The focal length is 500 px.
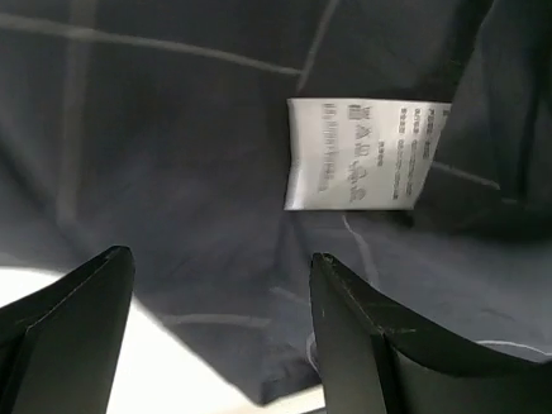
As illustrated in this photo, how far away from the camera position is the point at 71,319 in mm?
96

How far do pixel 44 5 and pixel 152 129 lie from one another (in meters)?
0.05

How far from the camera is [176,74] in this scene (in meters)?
0.17

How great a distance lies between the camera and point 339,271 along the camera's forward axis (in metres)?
0.12

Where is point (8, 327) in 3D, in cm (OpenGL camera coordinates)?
(-4.6, -2.1, -8.3)

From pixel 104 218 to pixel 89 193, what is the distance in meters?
0.01

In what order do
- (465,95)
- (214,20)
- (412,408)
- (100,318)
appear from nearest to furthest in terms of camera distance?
(412,408)
(100,318)
(214,20)
(465,95)

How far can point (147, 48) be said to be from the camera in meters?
0.16

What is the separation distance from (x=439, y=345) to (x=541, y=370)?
0.04 m

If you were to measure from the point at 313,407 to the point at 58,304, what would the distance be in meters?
0.27

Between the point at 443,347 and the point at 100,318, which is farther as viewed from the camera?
the point at 100,318

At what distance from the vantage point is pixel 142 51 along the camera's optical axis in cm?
16.2

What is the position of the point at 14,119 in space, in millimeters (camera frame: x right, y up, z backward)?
(-88, 29, -160)

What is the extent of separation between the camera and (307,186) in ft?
0.75

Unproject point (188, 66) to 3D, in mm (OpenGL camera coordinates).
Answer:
(-31, 49, -172)

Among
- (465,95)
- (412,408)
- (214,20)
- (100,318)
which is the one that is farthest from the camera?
(465,95)

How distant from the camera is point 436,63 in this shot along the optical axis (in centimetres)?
21.7

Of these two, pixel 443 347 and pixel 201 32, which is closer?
pixel 443 347

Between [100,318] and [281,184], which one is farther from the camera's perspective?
[281,184]

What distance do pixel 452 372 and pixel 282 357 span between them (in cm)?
24.0

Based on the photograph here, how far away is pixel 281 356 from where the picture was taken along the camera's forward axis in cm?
28.8

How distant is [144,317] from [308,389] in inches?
5.08

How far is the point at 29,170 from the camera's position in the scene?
17.2 cm
